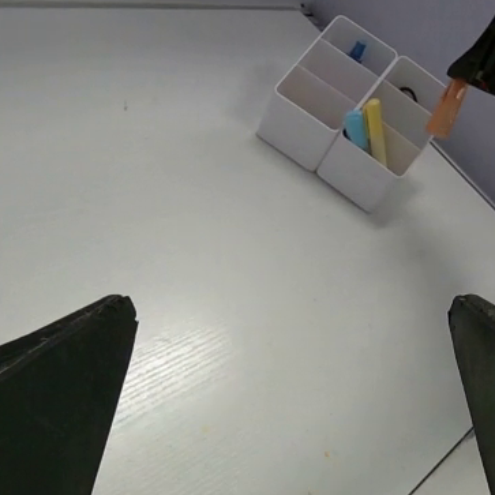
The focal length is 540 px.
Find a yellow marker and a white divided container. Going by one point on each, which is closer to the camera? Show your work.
Yellow marker: at (372, 108), depth ≈ 61.4 cm
White divided container: at (327, 82), depth ≈ 70.0 cm
Comparison: 61.4 < 70.0
Closer: yellow marker
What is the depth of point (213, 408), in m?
0.434
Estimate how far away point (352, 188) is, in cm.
66.5
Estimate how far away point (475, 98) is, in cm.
86.2
